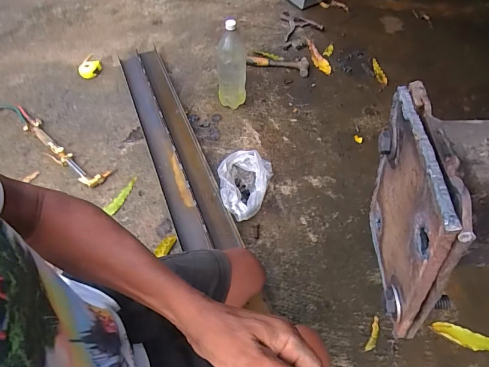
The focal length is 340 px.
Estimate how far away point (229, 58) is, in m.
1.036
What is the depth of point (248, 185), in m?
0.933
